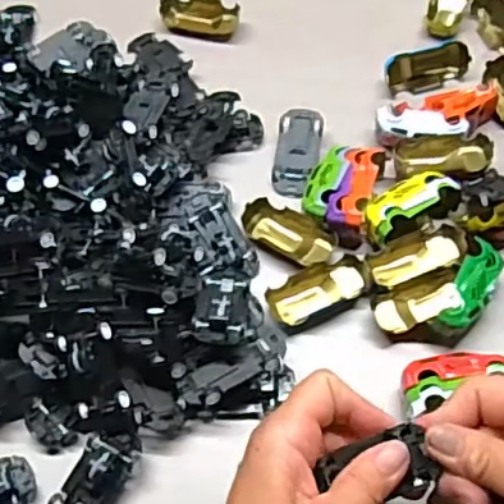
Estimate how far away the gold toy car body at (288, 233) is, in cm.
46.6
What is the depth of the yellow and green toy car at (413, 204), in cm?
46.6
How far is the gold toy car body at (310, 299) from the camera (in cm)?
44.9
